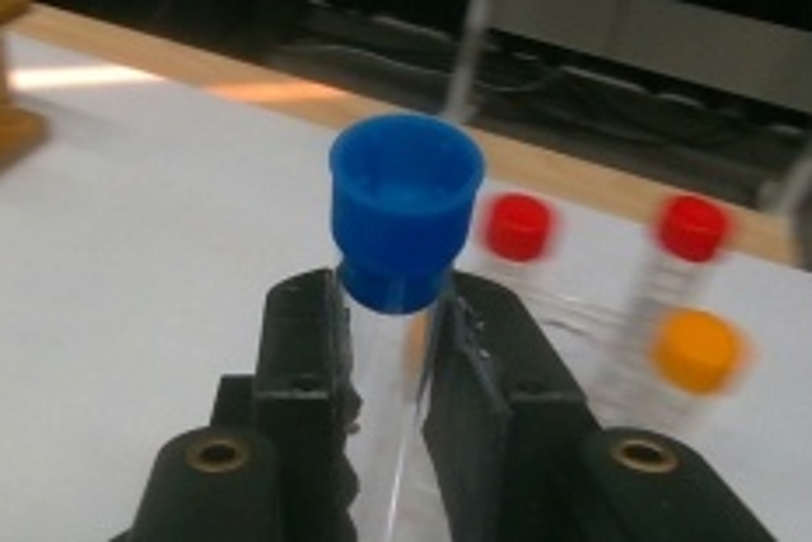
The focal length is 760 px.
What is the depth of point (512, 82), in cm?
203.7
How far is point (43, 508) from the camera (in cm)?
26.6
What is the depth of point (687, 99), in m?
2.050
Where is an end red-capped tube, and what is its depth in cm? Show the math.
Pixel: (694, 222)
Edges: (662, 212), (722, 242)
Size in the image = √((722 − 662)² + (242 − 212)²) = 67 px
Physical size ≈ 1.8 cm
Distance from the camera = focal length × physical size / size in the image = 760 × 1.8 / 67 = 20.4 cm
